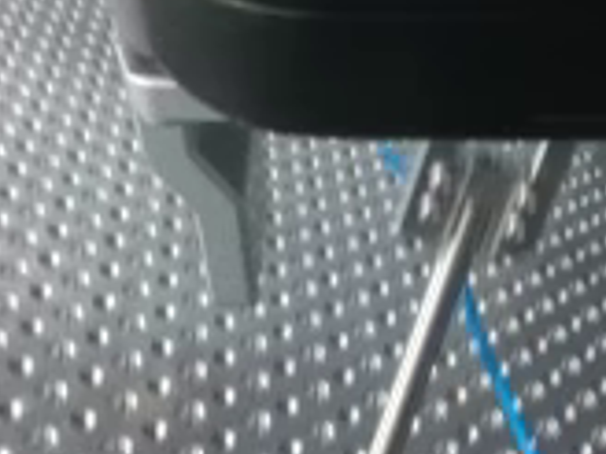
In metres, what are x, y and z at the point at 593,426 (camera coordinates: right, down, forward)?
(0.099, 0.069, 0.380)

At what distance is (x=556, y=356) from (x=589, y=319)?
0.126ft

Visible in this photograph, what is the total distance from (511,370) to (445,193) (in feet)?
0.60

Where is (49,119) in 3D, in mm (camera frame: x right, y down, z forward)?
(-107, -45, 483)

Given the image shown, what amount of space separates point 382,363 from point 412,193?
162mm

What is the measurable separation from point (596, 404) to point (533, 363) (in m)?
0.03

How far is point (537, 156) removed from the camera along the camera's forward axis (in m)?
0.23

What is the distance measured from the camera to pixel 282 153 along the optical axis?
0.51 m

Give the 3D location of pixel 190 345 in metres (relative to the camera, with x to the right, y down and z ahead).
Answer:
(-0.036, 0.038, 0.363)

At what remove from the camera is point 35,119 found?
1.565ft

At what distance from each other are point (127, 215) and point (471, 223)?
0.712 ft

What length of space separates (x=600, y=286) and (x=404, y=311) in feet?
0.35

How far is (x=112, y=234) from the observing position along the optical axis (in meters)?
0.41

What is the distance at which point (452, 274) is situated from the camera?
0.24 meters

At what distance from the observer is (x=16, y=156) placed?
17.51 inches

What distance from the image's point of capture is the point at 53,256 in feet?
1.28

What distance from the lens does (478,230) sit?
9.28 inches

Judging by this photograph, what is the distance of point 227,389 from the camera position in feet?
1.14
